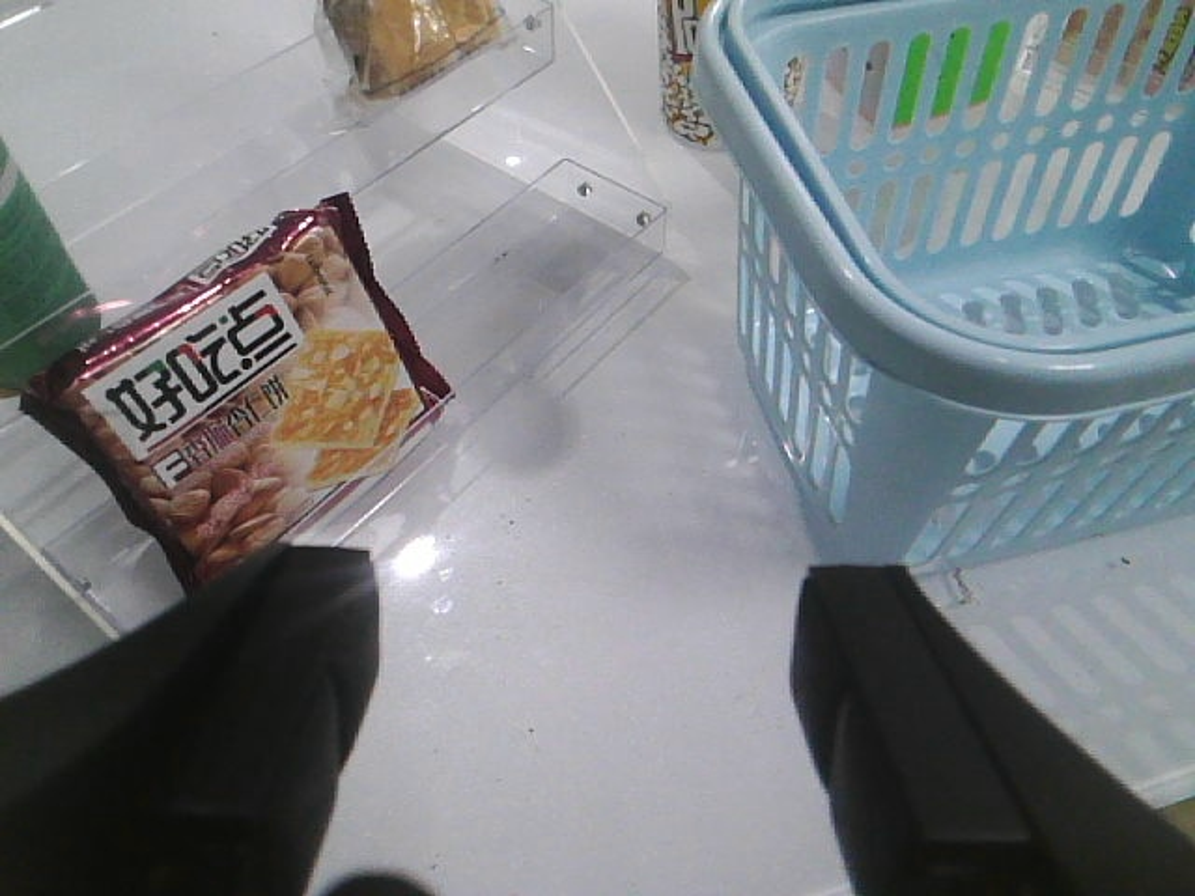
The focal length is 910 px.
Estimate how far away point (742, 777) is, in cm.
35.8
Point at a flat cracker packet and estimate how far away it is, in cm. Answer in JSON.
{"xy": [245, 400], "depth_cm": 36.7}
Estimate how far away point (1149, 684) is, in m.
0.377
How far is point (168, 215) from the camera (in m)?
0.580
